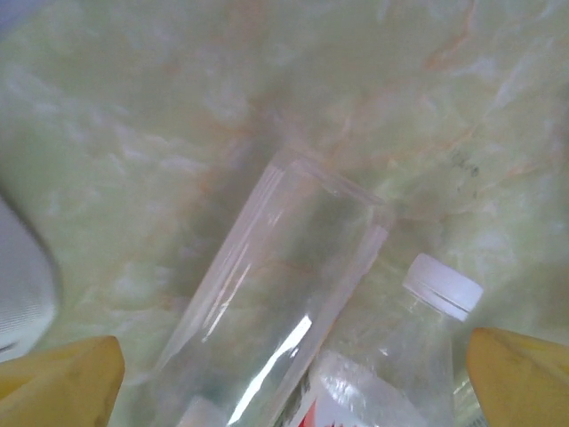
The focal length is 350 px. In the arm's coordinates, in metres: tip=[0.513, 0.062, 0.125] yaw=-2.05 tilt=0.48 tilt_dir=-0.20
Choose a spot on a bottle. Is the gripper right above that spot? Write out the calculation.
Bottle: at (308, 231)
Going straight down, the gripper lands at: (319, 281)
Gap right in the image ≈ -0.005 m
Gap up in the image ≈ 0.029 m
Image right, in the arm's axes = (cos(yaw), sin(yaw)) = (cos(-2.05), sin(-2.05)) = (-0.461, -0.887)
Image up, in the arm's axes = (-sin(yaw), cos(yaw)) = (0.887, -0.461)
Move = gap right * image right + gap up * image up = -0.005 * (-0.461, -0.887) + 0.029 * (0.887, -0.461) = (0.028, -0.009) m
Target = tip + move = (0.513, 0.062) + (0.028, -0.009) = (0.541, 0.053) m
Length of the move = sqrt(0.028^2 + (-0.009)^2) = 0.029 m
Lined up (within 0.02 m)? 0.029 >= 0.02, so no
